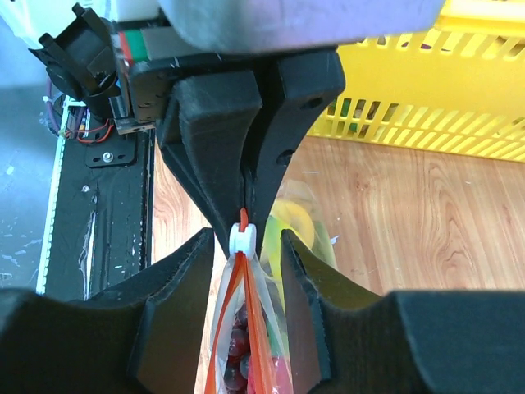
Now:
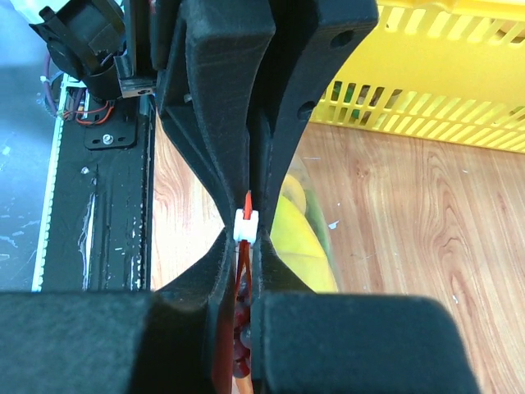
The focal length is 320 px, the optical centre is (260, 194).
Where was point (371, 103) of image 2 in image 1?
[368, 117]
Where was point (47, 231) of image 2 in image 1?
[48, 249]
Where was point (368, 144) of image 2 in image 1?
[368, 156]
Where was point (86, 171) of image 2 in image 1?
[87, 189]
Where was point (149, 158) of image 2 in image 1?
[149, 175]
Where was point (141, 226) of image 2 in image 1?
[141, 244]
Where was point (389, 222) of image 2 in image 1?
[390, 236]
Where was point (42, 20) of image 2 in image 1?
[41, 46]
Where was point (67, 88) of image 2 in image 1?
[69, 107]
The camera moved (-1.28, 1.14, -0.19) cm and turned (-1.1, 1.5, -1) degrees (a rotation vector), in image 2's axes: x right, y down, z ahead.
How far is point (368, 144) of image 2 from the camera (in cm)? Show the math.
In image 1: (368, 156)
Lens distortion: small
With the camera's turn undone = (368, 156) rotated by (1.1, -1.5, 1) degrees = (360, 152)
Disparity in x = 360 - 368 = -8 px, too small to triangulate
Depth by eye ~ 43.0 cm
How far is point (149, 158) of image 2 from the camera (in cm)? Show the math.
In image 1: (149, 175)
Lens distortion: small
With the camera's turn undone = (149, 175) rotated by (1.1, -1.5, 1) degrees = (140, 167)
Disparity in x = 140 - 149 = -9 px, too small to triangulate
Depth by eye ~ 43.2 cm
